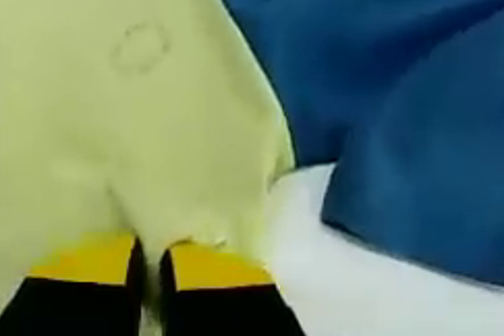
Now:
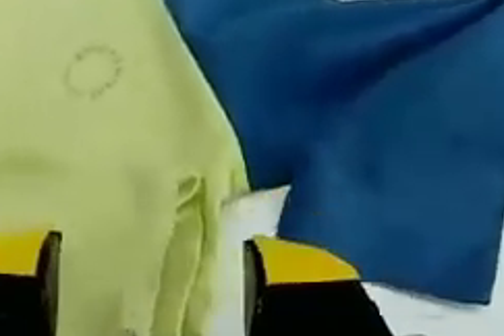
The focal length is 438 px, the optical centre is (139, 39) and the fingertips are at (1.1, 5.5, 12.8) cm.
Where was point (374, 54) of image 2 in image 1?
[420, 30]
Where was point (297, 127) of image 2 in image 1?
[344, 104]
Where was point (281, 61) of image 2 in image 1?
[328, 37]
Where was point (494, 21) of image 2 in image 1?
out of view
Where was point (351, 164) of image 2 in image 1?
[396, 143]
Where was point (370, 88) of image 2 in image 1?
[415, 64]
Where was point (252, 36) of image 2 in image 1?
[299, 11]
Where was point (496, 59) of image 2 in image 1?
out of view
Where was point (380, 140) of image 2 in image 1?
[424, 118]
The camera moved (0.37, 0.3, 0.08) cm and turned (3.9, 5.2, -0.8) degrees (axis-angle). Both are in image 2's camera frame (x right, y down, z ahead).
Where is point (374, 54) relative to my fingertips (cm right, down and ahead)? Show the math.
Same point in image 1: (420, 30)
Lens distortion: too large to triangulate
Depth ≈ 16.6 cm
Right of the camera ≈ 9.9 cm
Down from the camera ≈ 0.7 cm
From the fingertips = (right, down, depth) - fingertips = (9.9, 0.7, 16.6) - (1.1, 5.5, 12.8) = (8.8, -4.8, 3.8) cm
Is that point where the fingertips would close? no
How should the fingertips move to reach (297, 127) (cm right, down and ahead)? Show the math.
Same point in image 1: (344, 104)
Lens distortion: too large to triangulate
Depth ≈ 16.4 cm
Right of the camera ≈ 6.3 cm
Down from the camera ≈ 3.5 cm
From the fingertips = (right, down, depth) - fingertips = (6.3, 3.5, 16.4) - (1.1, 5.5, 12.8) = (5.2, -2.0, 3.6) cm
Is that point where the fingertips would close? no
